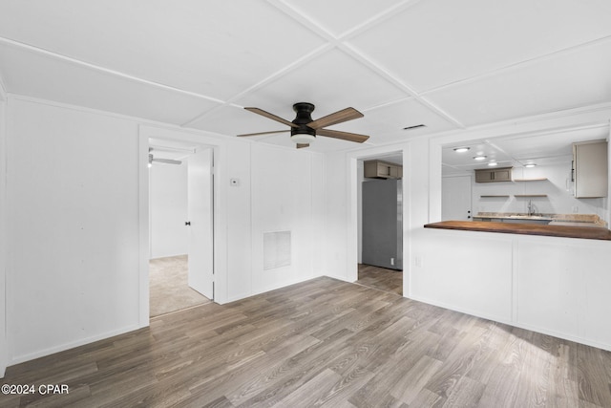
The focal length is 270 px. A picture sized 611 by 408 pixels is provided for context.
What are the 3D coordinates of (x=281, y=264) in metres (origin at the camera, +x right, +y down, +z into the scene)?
(-0.40, 0.99, 4.43)

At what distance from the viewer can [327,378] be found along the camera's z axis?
2111 mm

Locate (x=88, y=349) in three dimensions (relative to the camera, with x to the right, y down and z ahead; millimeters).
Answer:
(-2062, 1377, 2564)

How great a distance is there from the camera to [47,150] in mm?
2490

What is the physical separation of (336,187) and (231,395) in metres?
3.50

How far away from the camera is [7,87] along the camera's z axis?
2.16m

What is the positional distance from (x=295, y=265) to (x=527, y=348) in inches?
122

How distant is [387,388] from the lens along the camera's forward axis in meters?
2.00

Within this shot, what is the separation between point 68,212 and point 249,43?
242 cm

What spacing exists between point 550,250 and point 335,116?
8.76ft

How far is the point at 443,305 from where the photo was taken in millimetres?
3510

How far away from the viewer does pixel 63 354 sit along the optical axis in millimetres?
2486

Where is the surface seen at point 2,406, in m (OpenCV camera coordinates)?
(-2.06, 1.37, 1.83)

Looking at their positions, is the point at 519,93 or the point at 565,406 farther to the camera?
the point at 519,93

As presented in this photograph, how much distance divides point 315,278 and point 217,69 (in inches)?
151

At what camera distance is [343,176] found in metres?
4.70

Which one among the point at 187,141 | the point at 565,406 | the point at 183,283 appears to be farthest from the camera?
the point at 183,283

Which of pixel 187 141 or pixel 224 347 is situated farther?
pixel 187 141

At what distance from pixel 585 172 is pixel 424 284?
272 cm

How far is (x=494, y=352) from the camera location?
246cm

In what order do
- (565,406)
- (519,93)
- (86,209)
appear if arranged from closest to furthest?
1. (565,406)
2. (519,93)
3. (86,209)

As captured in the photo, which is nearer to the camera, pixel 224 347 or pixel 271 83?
pixel 271 83

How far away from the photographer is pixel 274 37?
1509 millimetres
